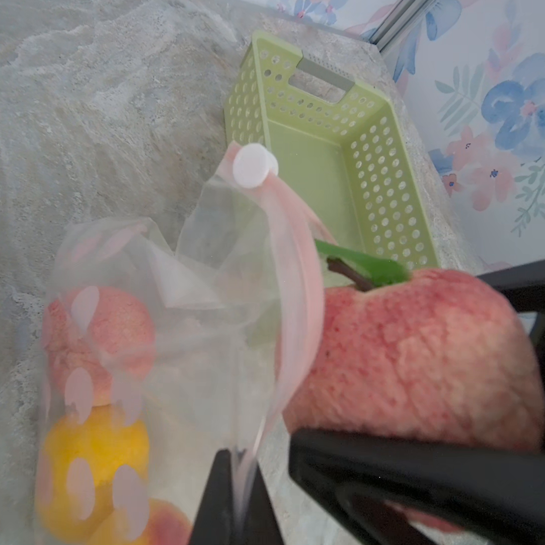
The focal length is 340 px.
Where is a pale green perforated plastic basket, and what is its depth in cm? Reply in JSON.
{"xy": [335, 145], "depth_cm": 47.9}
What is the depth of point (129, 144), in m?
0.320
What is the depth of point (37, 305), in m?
0.239
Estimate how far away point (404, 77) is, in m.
0.689
